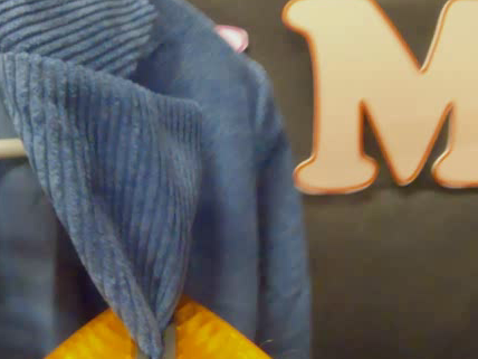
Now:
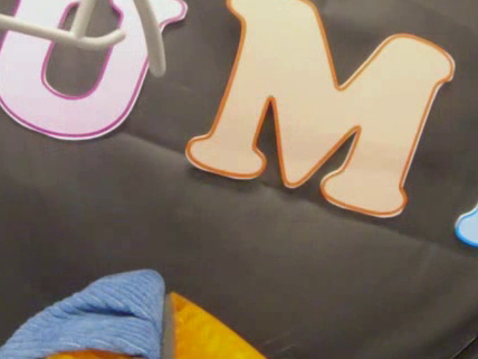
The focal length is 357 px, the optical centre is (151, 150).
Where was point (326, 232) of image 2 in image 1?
[451, 214]
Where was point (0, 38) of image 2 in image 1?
hidden
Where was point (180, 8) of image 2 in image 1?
[240, 38]
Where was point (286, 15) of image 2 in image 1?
[345, 14]
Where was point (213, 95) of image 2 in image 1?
[305, 117]
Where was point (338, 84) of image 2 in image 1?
[419, 67]
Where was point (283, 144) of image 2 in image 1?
[387, 144]
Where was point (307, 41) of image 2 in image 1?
[376, 34]
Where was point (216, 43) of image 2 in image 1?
[289, 63]
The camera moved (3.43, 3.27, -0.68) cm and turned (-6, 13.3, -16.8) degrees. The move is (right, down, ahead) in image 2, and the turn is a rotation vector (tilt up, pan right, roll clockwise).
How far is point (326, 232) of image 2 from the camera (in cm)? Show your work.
Match in image 1: (451, 214)
Lens distortion: too large to triangulate
Depth: about 46.0 cm
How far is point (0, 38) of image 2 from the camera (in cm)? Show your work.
Match in image 1: hidden, so can't triangulate
Depth: about 55.7 cm
